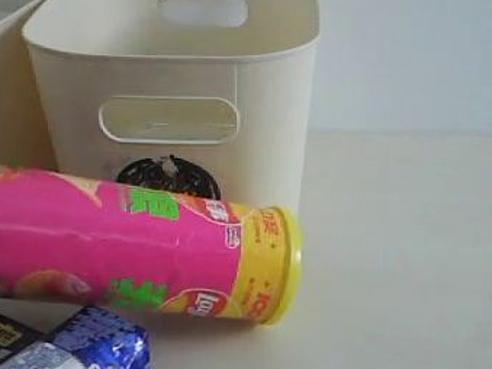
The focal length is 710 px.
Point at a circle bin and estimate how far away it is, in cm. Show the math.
Location: (174, 74)
Edge pixels: (33, 62), (310, 91)
Size in pixels = sqrt((310 - 33)**2 + (91 - 62)**2) = 279 px
Physical size ~ 15.9 cm
Distance = focal length * physical size / size in pixels = 710 * 15.9 / 279 = 40.5 cm
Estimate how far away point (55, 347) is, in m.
0.325
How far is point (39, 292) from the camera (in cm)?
34.4
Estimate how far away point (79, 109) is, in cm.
41.0
